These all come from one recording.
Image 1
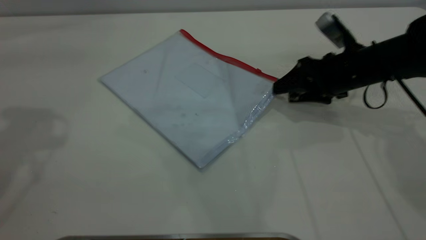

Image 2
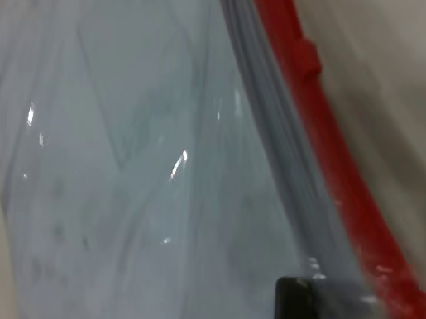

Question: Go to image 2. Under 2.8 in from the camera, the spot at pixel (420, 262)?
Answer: no

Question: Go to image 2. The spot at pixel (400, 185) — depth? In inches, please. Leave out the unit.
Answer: 5.5

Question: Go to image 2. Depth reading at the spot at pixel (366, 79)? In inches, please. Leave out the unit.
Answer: 5.9

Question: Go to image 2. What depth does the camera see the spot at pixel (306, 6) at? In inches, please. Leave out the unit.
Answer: 6.5

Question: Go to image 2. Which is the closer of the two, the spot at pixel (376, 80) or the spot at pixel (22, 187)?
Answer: spot at pixel (376, 80)

